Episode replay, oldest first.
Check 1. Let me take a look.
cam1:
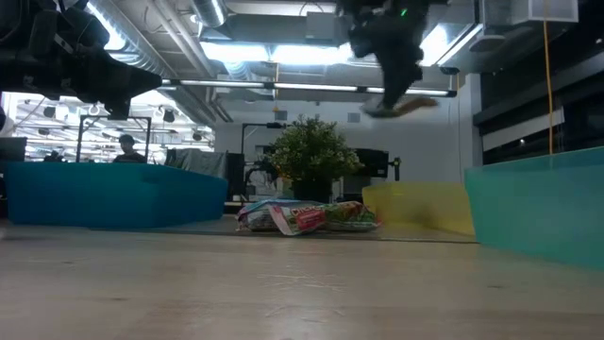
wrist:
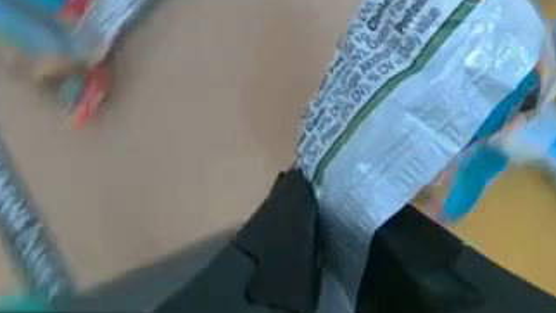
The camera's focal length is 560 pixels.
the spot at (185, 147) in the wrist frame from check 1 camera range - 28.5 cm
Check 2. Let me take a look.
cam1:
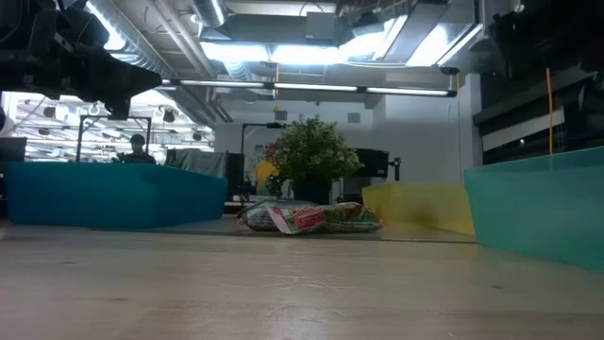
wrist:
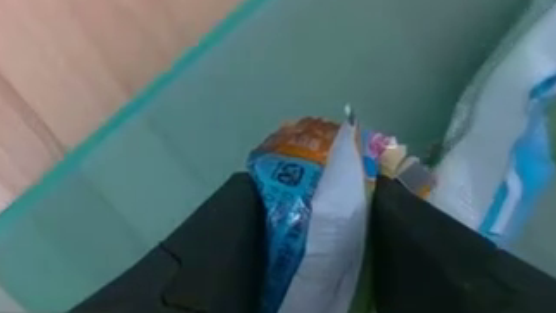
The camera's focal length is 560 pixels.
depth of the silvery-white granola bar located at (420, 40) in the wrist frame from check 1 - 8.6 cm
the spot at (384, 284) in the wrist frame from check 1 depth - 7.3 cm
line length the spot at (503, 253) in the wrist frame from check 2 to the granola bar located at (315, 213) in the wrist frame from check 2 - 2.9 cm
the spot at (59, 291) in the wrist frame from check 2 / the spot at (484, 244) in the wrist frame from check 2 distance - 14.1 cm
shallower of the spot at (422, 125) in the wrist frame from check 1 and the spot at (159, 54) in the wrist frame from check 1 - The spot at (422, 125) in the wrist frame from check 1
